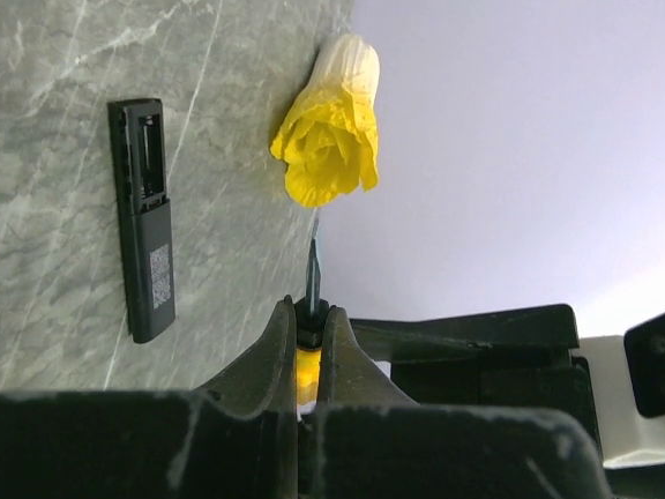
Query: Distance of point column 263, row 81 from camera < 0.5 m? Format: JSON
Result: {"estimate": true}
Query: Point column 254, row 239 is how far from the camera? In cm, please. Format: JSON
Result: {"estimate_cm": 48.0}
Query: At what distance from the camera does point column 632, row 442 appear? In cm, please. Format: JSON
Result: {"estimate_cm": 19.5}
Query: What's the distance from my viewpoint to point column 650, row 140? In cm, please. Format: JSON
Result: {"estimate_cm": 64.2}
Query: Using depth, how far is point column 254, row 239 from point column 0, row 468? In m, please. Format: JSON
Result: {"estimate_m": 0.454}
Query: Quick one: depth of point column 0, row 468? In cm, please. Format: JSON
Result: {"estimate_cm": 3.0}
